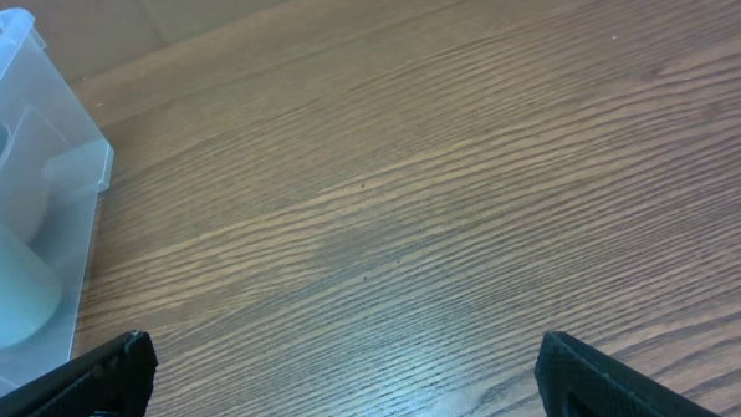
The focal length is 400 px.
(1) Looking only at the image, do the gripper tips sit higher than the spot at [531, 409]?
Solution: Yes.
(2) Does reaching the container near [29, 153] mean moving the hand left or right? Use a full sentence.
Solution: To grasp the container near [29, 153], the jaws have to slide left.
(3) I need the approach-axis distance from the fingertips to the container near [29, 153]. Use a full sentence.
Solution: The forward distance from the fingertips along the gripper's axis to the container near [29, 153] is 196 mm.
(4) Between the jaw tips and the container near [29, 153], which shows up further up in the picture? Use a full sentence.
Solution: In the picture, the container near [29, 153] appears further up.
